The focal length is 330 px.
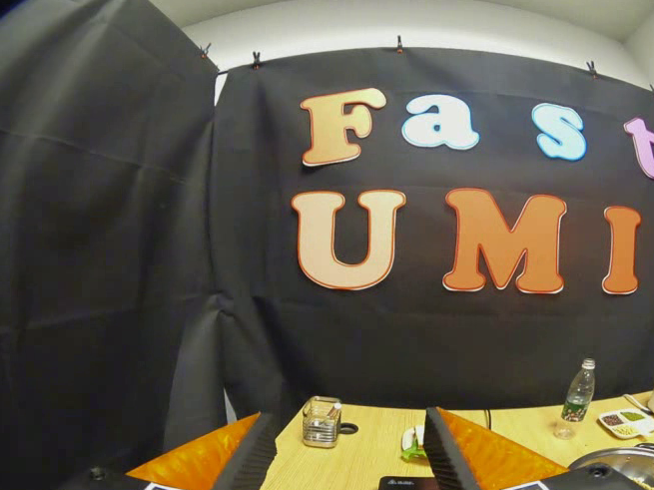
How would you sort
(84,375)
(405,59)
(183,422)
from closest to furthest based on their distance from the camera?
(84,375) < (183,422) < (405,59)

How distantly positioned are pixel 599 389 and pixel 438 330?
648 mm

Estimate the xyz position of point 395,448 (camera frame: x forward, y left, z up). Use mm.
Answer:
(523, -139, -475)

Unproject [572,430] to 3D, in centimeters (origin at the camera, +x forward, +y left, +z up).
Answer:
(43.6, -55.4, -45.7)

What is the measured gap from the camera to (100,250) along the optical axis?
0.578 meters

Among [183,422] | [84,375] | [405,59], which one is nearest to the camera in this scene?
[84,375]

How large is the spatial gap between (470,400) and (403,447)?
37.1 centimetres

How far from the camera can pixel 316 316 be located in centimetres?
92.5

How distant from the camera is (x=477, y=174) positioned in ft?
2.736

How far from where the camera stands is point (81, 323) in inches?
19.65

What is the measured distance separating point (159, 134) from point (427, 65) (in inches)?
35.16

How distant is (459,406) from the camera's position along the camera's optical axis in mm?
774

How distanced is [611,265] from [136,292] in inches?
52.71

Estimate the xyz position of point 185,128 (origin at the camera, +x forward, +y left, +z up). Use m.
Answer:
(0.886, 0.450, 0.431)

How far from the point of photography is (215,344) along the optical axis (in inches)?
35.54

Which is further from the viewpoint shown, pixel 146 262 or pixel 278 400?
pixel 278 400

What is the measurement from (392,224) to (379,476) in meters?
0.714

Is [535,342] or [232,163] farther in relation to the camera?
[232,163]

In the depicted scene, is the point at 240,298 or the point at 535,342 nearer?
the point at 535,342

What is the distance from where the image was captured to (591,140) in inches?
28.88

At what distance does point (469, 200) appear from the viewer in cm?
82.7

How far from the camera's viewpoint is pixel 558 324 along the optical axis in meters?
0.726

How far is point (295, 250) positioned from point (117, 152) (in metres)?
0.607
